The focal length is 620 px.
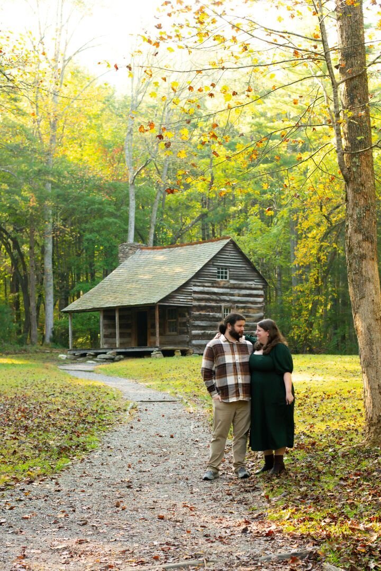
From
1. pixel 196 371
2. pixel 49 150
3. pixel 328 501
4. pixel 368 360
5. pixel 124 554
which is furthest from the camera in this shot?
pixel 49 150

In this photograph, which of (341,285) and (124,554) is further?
(341,285)

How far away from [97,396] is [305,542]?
39.2 feet

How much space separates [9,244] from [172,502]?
39.8 meters

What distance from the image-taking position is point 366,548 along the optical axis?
5.41 metres

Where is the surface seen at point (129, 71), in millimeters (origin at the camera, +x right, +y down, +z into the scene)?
(-840, -2976, 8570)

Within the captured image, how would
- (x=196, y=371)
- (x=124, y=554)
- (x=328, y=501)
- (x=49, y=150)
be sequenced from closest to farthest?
(x=124, y=554)
(x=328, y=501)
(x=196, y=371)
(x=49, y=150)

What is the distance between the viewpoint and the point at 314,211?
106ft

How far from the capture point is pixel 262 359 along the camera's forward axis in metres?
8.33

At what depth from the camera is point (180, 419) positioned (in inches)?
546

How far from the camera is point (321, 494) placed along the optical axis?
7.24 metres

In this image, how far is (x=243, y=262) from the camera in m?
36.0

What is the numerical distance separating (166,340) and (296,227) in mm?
9573

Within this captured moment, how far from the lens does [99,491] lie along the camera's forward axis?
323 inches

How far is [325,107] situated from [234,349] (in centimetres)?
418

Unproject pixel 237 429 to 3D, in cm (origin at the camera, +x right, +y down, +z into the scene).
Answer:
(65, 199, 855)

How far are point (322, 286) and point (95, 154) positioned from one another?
24.4 metres

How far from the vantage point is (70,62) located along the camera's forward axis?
48500mm

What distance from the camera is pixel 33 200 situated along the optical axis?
123 feet

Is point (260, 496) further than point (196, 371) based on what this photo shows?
No

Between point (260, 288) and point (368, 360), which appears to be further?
point (260, 288)

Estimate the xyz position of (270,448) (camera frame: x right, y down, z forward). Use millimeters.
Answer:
(1059, 2157, 8164)

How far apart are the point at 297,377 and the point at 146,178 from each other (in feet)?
113
